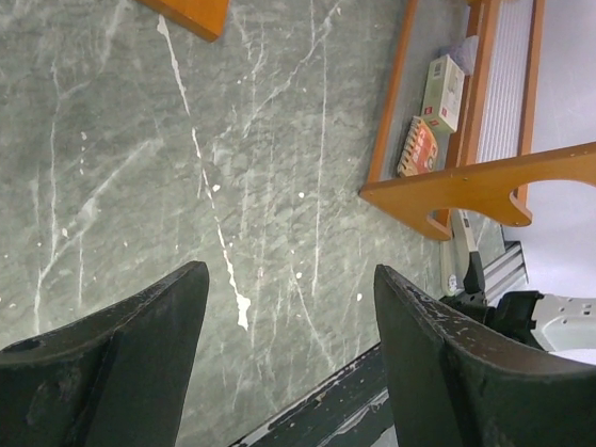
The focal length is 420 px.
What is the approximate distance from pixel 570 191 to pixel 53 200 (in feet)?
2.67

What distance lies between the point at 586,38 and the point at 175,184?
2.324 feet

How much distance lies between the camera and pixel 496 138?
49.5 cm

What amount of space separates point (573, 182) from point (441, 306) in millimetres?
800

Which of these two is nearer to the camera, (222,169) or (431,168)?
(222,169)

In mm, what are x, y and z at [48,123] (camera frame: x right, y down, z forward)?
(-202, -81, 338)

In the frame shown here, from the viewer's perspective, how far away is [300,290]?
0.49 m

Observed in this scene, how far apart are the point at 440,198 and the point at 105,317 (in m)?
0.46

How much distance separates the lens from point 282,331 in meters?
0.47

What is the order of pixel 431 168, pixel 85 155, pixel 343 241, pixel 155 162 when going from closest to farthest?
pixel 85 155 → pixel 155 162 → pixel 343 241 → pixel 431 168

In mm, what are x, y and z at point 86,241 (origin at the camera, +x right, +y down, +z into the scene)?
(-177, 15, 351)

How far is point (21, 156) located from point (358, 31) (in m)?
0.45

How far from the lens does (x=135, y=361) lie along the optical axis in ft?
0.29

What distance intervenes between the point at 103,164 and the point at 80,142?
25 millimetres

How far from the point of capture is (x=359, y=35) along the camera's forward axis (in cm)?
58.3

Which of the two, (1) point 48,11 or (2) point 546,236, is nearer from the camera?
(1) point 48,11

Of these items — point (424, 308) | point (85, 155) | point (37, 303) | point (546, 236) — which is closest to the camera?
point (424, 308)

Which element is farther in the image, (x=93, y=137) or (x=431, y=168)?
(x=431, y=168)

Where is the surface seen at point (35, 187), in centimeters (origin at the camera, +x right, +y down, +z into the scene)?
(-20.7, -2.9, 33.1)

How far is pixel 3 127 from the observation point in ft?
1.05

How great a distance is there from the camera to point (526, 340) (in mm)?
551

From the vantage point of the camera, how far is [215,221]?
0.43m

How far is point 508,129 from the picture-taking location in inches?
20.50
